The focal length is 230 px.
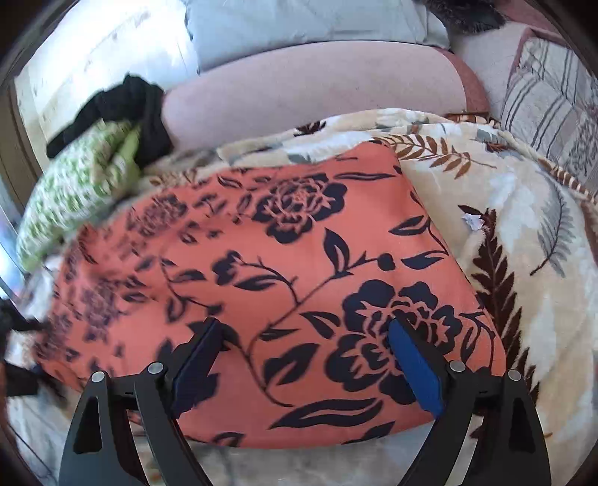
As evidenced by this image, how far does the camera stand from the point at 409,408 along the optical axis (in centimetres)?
8.0

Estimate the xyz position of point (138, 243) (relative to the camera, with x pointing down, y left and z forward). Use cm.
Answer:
(-1.2, 17.5, 20.0)

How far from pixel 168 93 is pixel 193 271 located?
1.517ft

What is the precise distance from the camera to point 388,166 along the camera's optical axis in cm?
18.2

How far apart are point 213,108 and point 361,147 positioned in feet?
0.97

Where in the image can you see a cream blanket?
[523, 261]

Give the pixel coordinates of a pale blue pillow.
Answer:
[299,22]

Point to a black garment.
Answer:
[123, 108]

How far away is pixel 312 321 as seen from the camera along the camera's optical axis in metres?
0.12

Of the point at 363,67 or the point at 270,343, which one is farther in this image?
the point at 363,67

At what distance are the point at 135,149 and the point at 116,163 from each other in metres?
0.06

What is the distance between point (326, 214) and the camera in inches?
6.17

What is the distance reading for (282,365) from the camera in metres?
0.10

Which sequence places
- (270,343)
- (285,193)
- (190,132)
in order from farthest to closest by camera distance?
(190,132) → (285,193) → (270,343)

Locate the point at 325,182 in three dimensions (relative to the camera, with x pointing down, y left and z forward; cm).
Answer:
(-5.7, -1.8, 17.7)

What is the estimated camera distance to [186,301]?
0.14 m

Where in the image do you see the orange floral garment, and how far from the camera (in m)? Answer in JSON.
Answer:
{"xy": [292, 261], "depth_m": 0.143}

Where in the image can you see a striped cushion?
(545, 97)

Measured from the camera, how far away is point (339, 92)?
12.47 inches

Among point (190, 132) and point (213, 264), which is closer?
point (213, 264)

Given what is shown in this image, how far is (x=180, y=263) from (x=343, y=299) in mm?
128

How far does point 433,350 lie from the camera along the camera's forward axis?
7.6 centimetres
